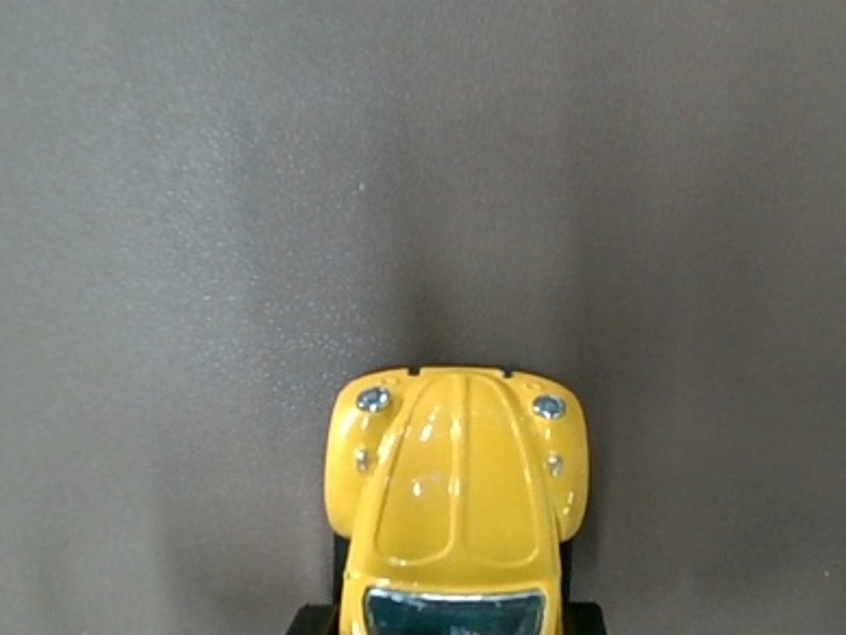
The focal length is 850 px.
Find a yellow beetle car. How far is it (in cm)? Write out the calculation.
Pixel: (457, 468)
Edges: (340, 605), (562, 605)
Apparent size = 562 − 340 = 222 px
Actual size ≈ 3.6 cm
Depth = focal length × actual size / apparent size = 850 × 3.6 / 222 = 13.8 cm
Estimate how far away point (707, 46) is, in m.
0.160
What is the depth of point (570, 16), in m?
0.158
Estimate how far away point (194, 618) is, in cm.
16.5
